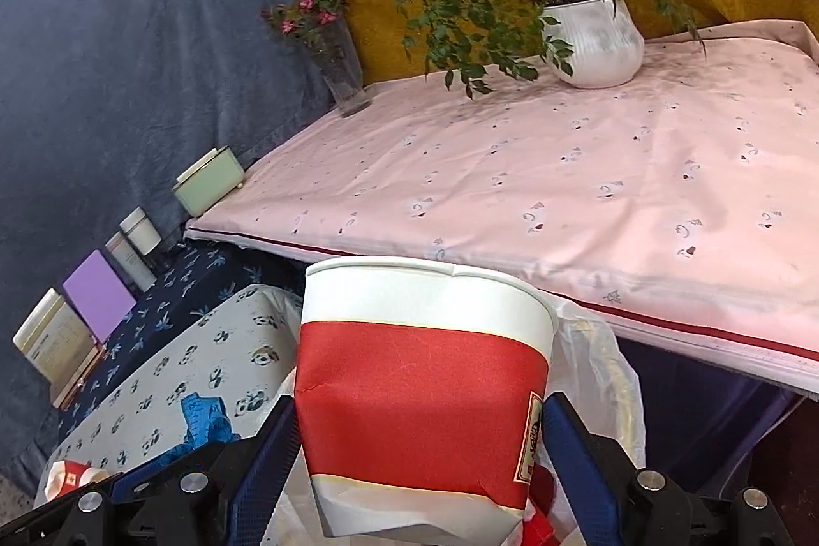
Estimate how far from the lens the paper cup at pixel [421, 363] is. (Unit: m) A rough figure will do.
Around 0.11 meters.
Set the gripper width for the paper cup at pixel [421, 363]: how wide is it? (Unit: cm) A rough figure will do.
Around 7 centimeters.
